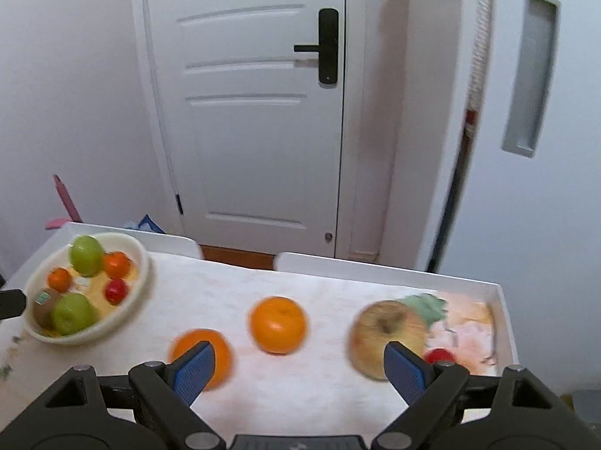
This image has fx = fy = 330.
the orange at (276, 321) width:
5.5 centimeters
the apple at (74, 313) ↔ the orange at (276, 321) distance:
22.9 centimeters
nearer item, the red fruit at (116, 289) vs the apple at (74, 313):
The apple
